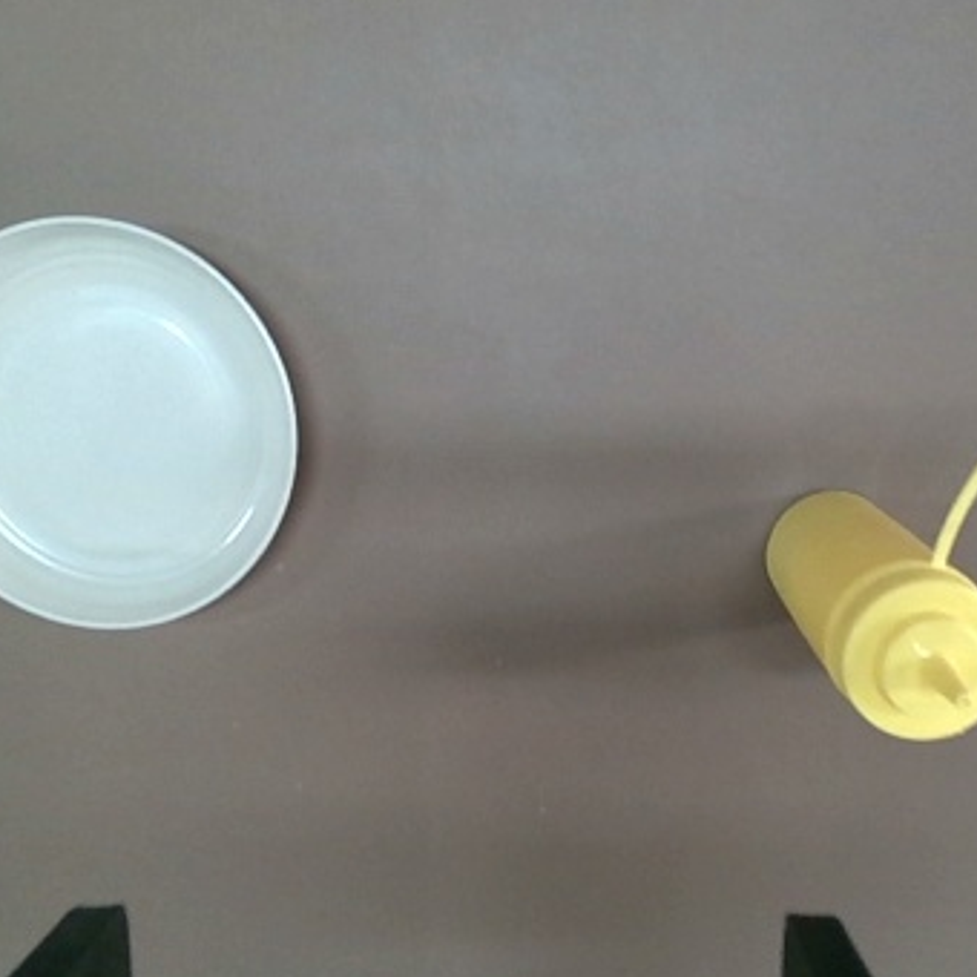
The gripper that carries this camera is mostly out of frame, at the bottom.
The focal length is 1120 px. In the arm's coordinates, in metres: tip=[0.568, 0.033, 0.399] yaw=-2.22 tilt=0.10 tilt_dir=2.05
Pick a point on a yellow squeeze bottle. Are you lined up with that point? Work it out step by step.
Yellow squeeze bottle: pixel (912, 639)
Going straight down, the gripper lands at: (541, 494)
Gap right in the picture ~ 0.136 m
Gap up in the picture ~ -0.025 m
Picture right, in the arm's axes = (cos(yaw), sin(yaw)) = (cos(-2.22), sin(-2.22)) = (-0.605, -0.797)
Picture up, in the arm's axes = (-sin(yaw), cos(yaw)) = (0.797, -0.605)
Move = gap right * picture right + gap up * picture up = 0.136 * (-0.605, -0.797) + (-0.025) * (0.797, -0.605) = (-0.102, -0.093) m
Goal = tip + move = (0.568, 0.033) + (-0.102, -0.093) = (0.466, -0.060) m
Distance to move = sqrt((-0.102)**2 + (-0.093)**2) = 0.138 m
Lined up (within 0.02 m)? 0.138 >= 0.02, so no
